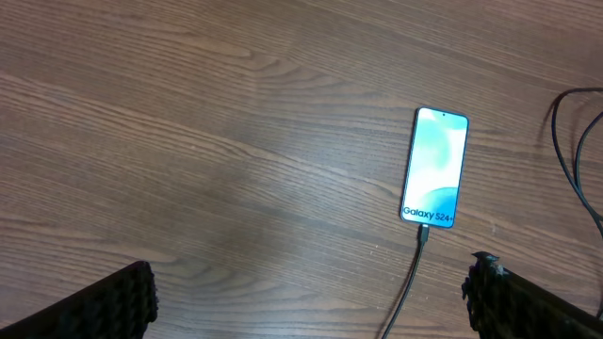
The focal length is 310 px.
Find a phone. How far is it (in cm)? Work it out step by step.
Position in the image: (430, 199)
Edge pixels: (425, 223), (444, 111)
Size in the image = √((444 - 425)² + (223 - 111)²) = 114 px
Actual size ≈ 15.6 cm
Depth = focal length × actual size / size in the image = 310 × 15.6 / 114 = 42.4 cm
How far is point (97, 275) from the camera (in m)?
0.373
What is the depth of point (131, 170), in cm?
38.3
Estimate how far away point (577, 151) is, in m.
0.442
